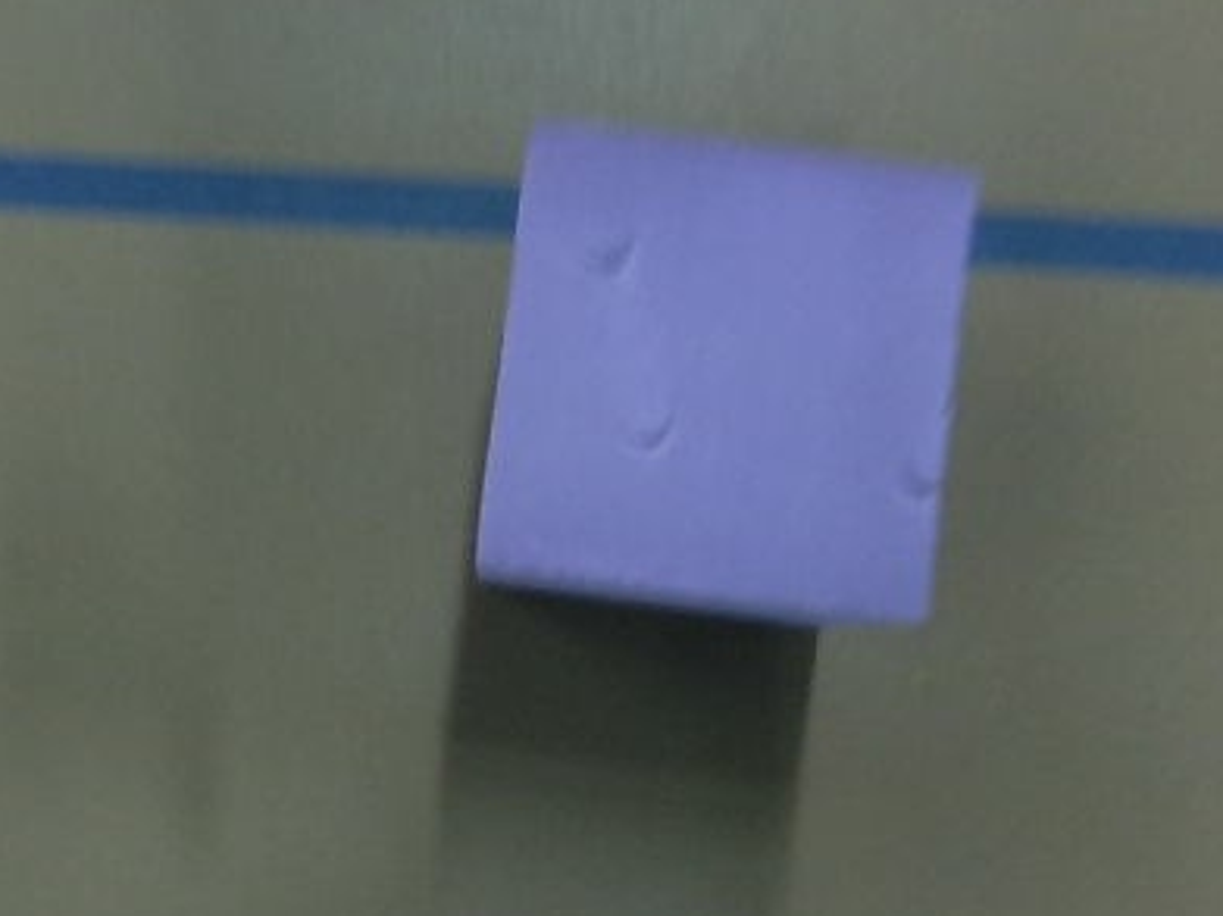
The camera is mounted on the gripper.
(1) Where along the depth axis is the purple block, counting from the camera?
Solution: Roughly 21.1 cm from the viewpoint.
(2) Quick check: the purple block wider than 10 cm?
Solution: Nope
